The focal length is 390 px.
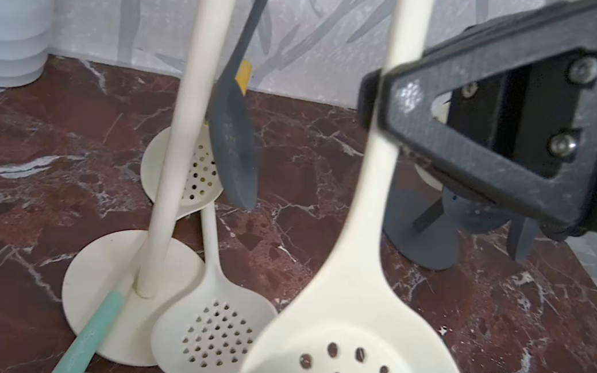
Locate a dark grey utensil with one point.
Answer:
[232, 146]

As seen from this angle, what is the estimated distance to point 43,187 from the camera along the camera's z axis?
14.88 inches

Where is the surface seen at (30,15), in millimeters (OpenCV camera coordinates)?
(-271, -159, 389)

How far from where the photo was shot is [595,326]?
640 mm

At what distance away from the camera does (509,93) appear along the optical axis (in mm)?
155

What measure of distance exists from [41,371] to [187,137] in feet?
0.736

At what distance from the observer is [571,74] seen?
0.133 m

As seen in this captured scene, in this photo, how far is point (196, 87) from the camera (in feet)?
0.654

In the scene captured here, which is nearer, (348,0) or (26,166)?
(26,166)

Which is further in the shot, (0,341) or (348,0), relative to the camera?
(348,0)

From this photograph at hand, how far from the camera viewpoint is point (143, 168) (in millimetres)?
430

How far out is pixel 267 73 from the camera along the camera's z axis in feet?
2.180

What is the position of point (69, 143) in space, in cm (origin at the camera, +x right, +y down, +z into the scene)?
(-26.0, -4.5, 42.4)

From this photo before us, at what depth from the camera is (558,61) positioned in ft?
0.446

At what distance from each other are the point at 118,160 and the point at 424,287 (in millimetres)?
420

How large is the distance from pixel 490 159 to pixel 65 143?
0.438 meters

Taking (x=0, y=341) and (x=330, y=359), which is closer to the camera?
(x=330, y=359)

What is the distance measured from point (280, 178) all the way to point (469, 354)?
32.1 centimetres
